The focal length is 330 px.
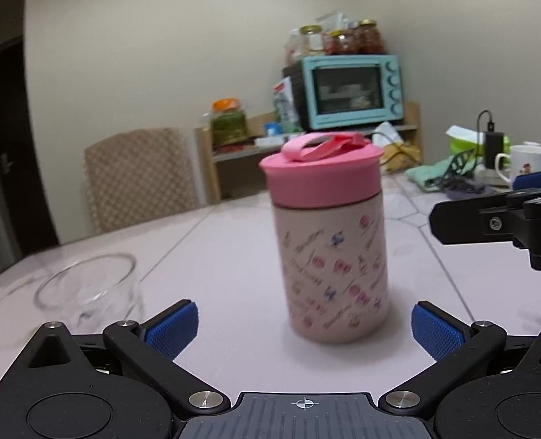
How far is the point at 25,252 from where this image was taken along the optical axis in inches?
97.36

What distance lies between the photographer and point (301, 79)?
47.80 inches

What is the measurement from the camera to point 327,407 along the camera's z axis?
5.8cm

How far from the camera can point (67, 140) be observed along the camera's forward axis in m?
1.221

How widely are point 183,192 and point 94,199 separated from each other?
1.175ft

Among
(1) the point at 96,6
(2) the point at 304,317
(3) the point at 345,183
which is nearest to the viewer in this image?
(3) the point at 345,183

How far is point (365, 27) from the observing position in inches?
47.46

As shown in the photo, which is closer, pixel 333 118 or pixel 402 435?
pixel 402 435

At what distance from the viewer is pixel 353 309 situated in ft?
0.749

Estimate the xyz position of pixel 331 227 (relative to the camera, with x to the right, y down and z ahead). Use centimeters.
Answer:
(3.8, 0.5, 21.0)

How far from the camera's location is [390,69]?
1227 mm

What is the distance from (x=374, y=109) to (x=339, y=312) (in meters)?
1.237

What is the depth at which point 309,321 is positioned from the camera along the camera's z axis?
24.2cm

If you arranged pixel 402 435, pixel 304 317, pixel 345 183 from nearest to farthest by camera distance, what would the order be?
pixel 402 435 → pixel 345 183 → pixel 304 317

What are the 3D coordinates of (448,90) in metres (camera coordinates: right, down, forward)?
(0.652, -0.488, 1.057)

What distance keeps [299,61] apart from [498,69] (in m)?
0.732

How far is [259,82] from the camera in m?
1.385

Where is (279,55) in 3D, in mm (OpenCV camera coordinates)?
(27, -737, 1381)

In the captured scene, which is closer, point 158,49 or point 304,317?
point 304,317

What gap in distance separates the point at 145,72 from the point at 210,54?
0.287 metres

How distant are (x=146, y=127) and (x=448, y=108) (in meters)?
1.207

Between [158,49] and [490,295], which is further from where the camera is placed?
[158,49]

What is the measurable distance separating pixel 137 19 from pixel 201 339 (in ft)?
4.641
